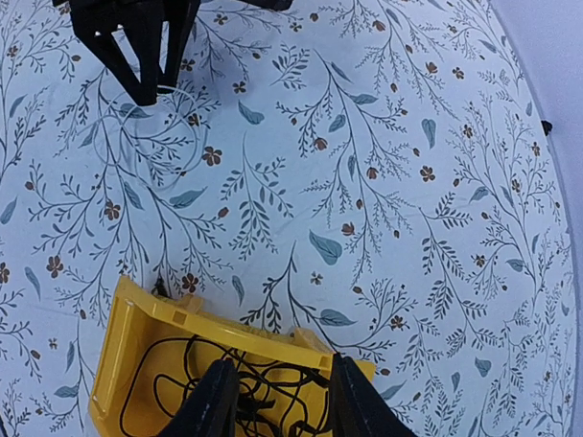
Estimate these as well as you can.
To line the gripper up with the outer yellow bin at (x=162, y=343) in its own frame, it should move 9.2cm to the left and 11.1cm down.
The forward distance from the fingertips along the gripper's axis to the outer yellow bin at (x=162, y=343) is 10.2cm.
